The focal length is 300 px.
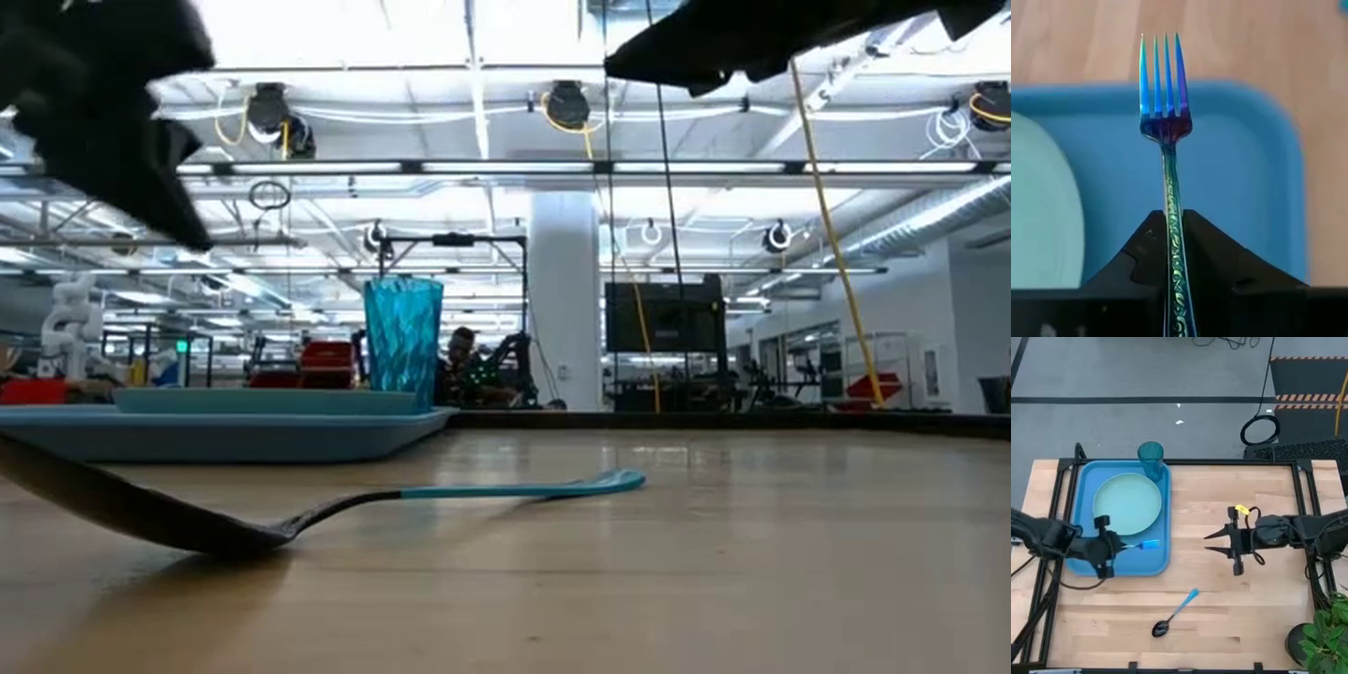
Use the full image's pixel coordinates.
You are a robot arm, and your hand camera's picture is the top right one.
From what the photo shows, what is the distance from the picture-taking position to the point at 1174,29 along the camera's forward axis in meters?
0.30

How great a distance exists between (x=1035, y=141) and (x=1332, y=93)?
0.24m

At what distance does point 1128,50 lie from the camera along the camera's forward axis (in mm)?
295

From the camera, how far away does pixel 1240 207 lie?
229mm

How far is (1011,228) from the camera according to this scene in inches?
9.46

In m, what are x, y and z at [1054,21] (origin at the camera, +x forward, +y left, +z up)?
(0.322, 0.138, 0.162)

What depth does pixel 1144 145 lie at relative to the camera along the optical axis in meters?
0.26

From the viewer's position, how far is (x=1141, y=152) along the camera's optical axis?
25.4 centimetres

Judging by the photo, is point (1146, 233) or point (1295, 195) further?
point (1295, 195)

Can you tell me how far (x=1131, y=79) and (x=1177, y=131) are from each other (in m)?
0.18

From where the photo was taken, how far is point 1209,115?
25.9 cm

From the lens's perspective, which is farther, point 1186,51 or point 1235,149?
point 1186,51

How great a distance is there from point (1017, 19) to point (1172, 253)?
1.196 ft

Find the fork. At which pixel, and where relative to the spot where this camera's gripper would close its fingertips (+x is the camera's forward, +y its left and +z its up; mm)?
[1167,126], offset (8, 3, 36)

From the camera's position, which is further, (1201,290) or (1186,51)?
(1186,51)

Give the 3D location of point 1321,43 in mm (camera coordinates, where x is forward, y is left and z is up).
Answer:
(272, -119, 106)

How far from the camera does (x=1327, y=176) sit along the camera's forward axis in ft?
0.76

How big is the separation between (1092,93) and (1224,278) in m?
0.23
